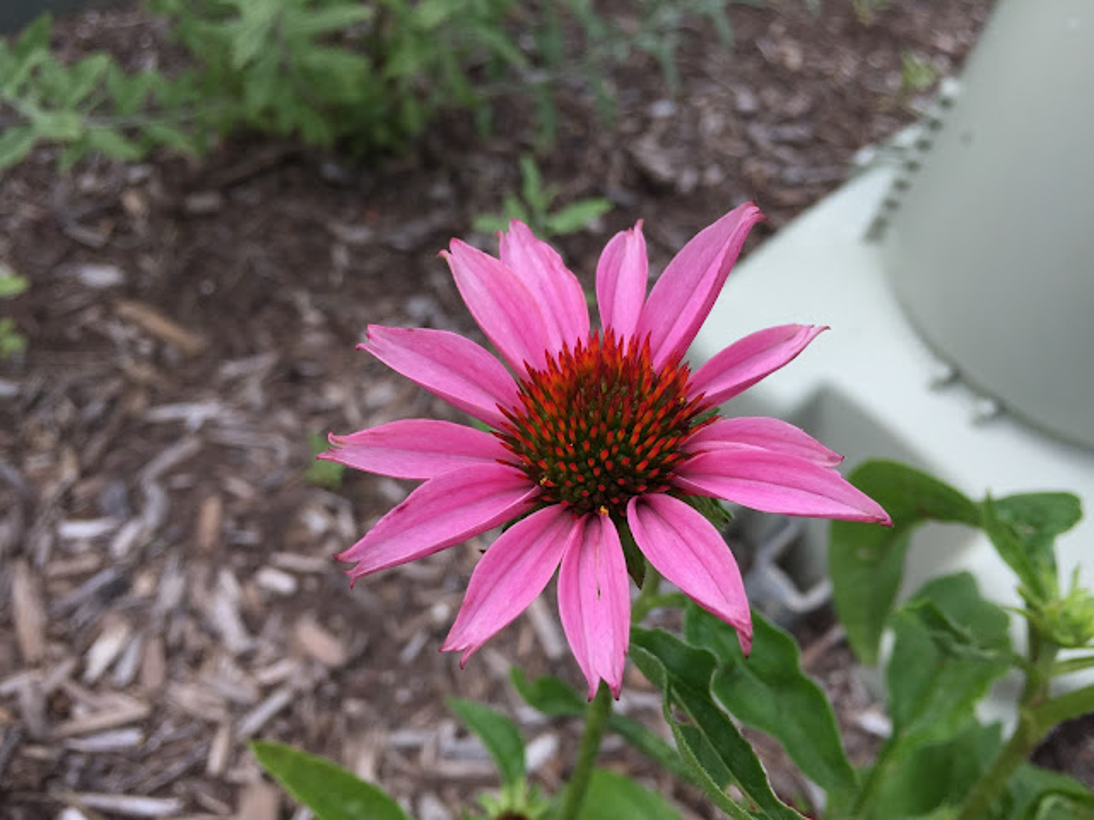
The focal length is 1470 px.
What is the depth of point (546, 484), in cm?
24.2
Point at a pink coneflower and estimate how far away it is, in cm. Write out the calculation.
Pixel: (592, 439)
Endpoints: (325, 455), (817, 332)
Size in pixels = √((817 - 325)² + (455 - 332)²) = 507 px
Physical size ≈ 8.4 cm
Distance from the camera = focal length × physical size / size in pixels = 1470 × 8.4 / 507 = 24.4 cm
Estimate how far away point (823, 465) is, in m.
0.23
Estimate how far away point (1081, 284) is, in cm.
36.0
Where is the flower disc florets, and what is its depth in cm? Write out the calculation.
Pixel: (602, 424)
Endpoints: (515, 462), (686, 388)
Size in pixels = √((686 - 515)² + (462 - 388)²) = 186 px
Physical size ≈ 3.1 cm
Distance from the camera = focal length × physical size / size in pixels = 1470 × 3.1 / 186 = 24.5 cm
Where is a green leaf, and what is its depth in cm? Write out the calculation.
Pixel: (884, 545)
Endpoints: (848, 639), (920, 472)
Size in pixels = √((920 - 848)² + (639 - 472)²) = 182 px
Physical size ≈ 3.9 cm
Distance from the camera = focal length × physical size / size in pixels = 1470 × 3.9 / 182 = 31.5 cm
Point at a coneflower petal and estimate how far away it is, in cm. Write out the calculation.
Pixel: (776, 484)
Endpoints: (681, 465), (888, 516)
Size in pixels = √((888 - 681)² + (516 - 465)²) = 213 px
Physical size ≈ 3.3 cm
Distance from the camera = focal length × physical size / size in pixels = 1470 × 3.3 / 213 = 22.8 cm
